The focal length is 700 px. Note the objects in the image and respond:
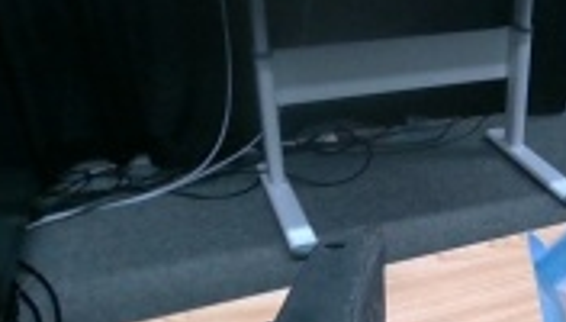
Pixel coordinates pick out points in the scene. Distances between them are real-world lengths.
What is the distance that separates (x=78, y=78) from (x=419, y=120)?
99.7 cm

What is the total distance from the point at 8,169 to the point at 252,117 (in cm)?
62.2

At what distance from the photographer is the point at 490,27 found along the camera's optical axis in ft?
6.528

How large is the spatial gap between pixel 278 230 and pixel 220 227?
5.85 inches

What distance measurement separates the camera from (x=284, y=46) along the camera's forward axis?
1.959 metres

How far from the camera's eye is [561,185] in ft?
5.936

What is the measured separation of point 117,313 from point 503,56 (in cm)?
124.3

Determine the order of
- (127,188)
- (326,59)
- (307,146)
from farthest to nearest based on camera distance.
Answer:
1. (307,146)
2. (127,188)
3. (326,59)

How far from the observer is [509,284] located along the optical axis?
49.5 centimetres

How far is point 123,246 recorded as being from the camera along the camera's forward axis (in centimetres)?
179.7

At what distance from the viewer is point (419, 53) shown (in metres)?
1.944

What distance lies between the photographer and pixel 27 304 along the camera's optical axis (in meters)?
1.615

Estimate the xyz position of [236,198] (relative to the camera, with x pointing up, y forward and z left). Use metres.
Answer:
(-0.103, 1.972, 0.118)

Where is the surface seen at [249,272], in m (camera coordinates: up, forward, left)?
(-0.255, 1.643, 0.074)

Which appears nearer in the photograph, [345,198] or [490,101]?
[345,198]

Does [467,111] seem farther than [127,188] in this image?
Yes

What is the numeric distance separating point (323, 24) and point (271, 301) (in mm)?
1517

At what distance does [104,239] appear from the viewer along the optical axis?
1.837 metres

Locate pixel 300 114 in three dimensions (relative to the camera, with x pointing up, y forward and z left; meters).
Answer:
(0.139, 2.188, -0.061)

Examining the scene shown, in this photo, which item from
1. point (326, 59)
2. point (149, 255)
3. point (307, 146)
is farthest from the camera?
point (307, 146)

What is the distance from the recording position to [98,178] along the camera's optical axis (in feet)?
6.954

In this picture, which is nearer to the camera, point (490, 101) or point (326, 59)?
point (326, 59)

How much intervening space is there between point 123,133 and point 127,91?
0.129 m
